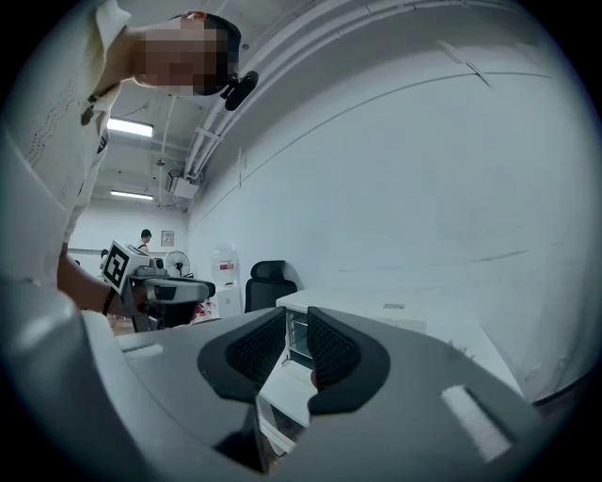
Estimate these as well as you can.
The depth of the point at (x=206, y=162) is 276 centimetres.
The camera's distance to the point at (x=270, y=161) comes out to 131 centimetres.
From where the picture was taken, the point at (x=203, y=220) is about 276 centimetres away.
